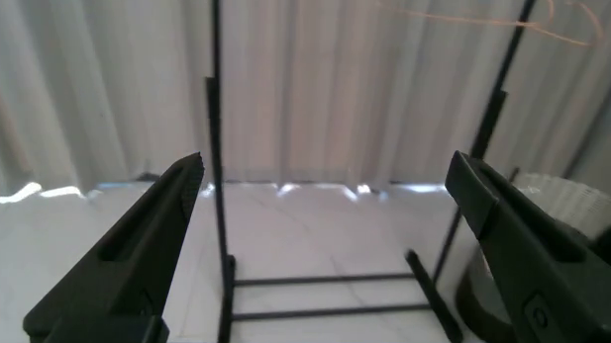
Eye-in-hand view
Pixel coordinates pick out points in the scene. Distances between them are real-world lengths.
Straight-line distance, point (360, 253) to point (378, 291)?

roughly 0.19 m

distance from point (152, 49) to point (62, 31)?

roughly 0.32 m

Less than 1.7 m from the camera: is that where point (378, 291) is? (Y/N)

Y

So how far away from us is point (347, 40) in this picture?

roughly 1.34 m

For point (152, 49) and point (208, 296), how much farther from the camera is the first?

roughly 0.18 m

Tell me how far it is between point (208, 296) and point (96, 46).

roughly 1.04 m

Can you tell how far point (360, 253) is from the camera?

roughly 1.32 m

